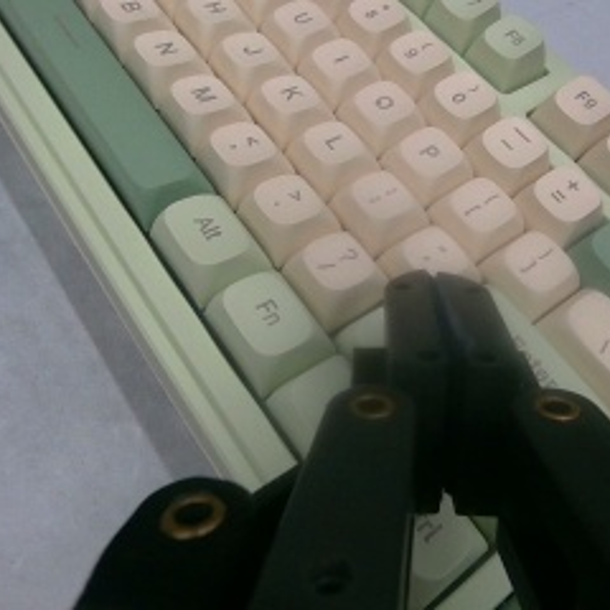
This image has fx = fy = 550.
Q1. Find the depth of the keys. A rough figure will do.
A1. Around 13 cm.

